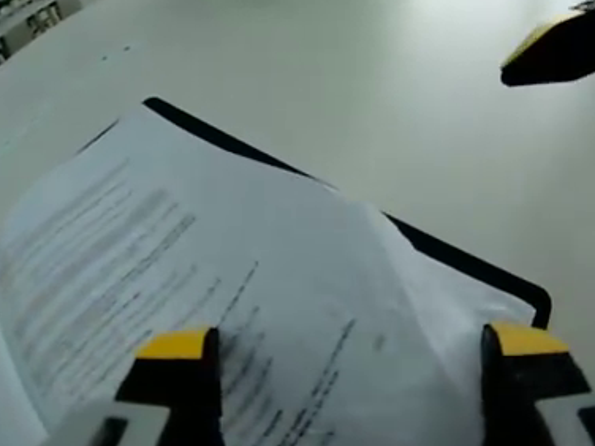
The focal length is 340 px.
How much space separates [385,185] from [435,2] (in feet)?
1.177

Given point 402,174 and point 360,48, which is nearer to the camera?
point 402,174

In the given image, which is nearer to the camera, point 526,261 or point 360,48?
point 526,261

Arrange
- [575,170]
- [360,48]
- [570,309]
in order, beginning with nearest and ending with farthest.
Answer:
[570,309] < [575,170] < [360,48]

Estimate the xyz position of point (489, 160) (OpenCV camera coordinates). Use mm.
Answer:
(118, -37, 178)

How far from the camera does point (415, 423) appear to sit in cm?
9.8

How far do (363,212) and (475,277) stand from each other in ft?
0.203

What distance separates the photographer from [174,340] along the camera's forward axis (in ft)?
0.329

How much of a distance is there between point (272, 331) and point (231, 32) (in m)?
0.331

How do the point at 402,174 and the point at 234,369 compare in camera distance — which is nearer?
the point at 234,369

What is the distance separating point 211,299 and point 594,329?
18.2cm

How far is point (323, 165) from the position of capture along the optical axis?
0.190 m

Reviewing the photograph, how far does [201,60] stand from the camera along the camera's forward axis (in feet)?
0.952

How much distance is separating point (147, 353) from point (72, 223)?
0.132m

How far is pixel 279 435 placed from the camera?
0.104 meters

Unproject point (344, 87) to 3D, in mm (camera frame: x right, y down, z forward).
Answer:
(34, -102, 235)

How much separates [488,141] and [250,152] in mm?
154

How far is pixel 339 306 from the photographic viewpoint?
13.0 centimetres

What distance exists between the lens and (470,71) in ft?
0.782

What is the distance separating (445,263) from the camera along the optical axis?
143 mm

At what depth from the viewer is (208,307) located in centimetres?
13.8

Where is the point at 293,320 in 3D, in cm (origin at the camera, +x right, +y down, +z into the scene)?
(-0.2, 3.9, 13.0)

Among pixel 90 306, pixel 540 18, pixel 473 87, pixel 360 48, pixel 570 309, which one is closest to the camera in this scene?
pixel 570 309
